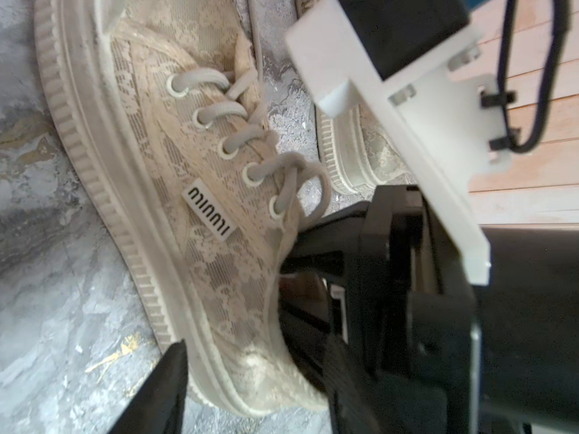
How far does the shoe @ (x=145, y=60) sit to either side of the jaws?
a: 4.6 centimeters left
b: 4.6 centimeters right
a
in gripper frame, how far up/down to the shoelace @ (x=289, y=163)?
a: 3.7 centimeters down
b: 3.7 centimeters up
b
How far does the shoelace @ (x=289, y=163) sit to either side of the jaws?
1.4 centimeters right
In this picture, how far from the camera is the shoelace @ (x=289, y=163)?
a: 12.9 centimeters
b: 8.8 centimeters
a
